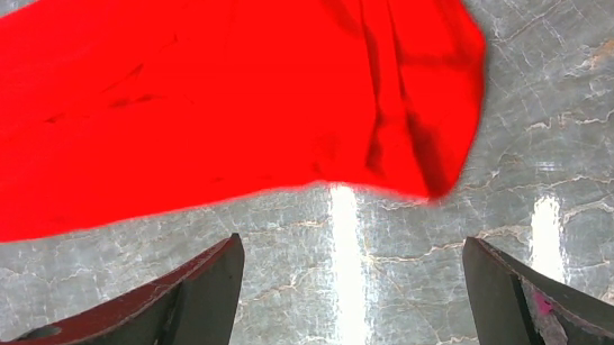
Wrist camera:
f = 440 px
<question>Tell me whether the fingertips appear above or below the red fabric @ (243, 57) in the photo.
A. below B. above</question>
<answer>A. below</answer>
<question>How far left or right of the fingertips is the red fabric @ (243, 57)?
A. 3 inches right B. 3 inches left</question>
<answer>B. 3 inches left</answer>
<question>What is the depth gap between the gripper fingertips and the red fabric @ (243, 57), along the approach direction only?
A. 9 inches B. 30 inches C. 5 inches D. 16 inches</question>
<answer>A. 9 inches</answer>
